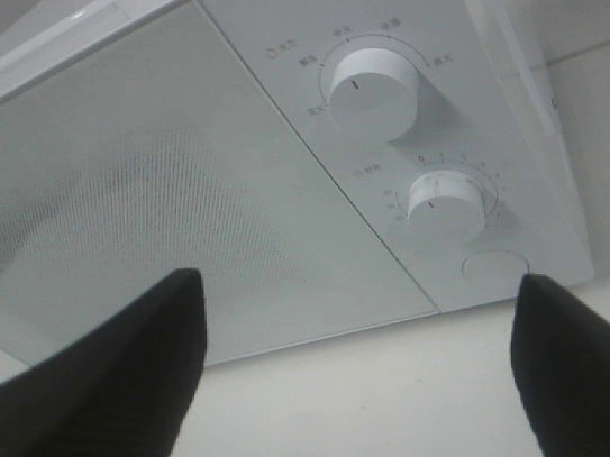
**The power knob at column 375, row 81 sideways from the fingers: how far, in millimetres? Answer in a sentence.**
The arm's lateral step to align the jaws with the power knob at column 375, row 81 is 8 mm to the right.

**If we only count the gripper's forward direction, how far is the power knob at column 375, row 81 from the fingertips, in millimetres? Answer in a sentence.**
Only counting the approach direction, the power knob at column 375, row 81 is forward of the fingertip plane by 114 mm.

